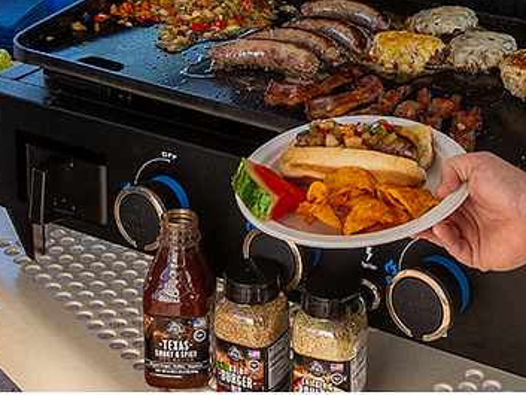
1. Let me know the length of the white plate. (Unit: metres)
0.19 metres
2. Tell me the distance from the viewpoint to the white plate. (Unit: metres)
1.72 metres
